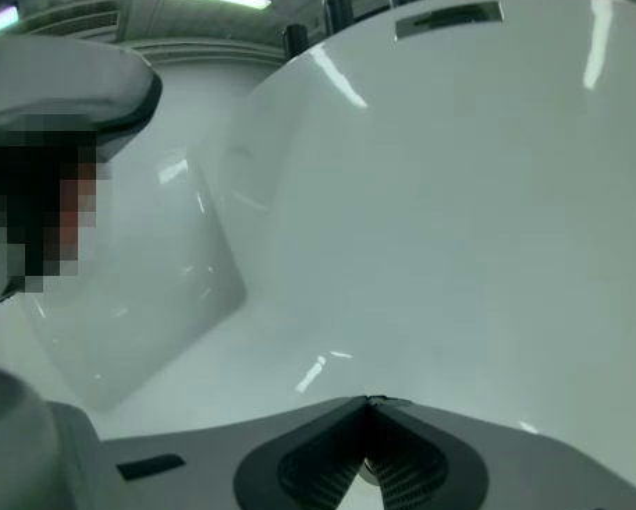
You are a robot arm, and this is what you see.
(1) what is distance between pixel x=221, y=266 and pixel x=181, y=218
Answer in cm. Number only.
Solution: 19.6
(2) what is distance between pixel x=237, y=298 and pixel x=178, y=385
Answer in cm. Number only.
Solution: 40.9
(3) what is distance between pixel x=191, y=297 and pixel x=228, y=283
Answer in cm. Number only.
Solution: 14.5
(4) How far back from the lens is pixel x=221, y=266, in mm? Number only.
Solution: 538
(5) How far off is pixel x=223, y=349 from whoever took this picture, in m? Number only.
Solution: 0.532
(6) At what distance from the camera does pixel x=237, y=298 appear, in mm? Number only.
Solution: 514
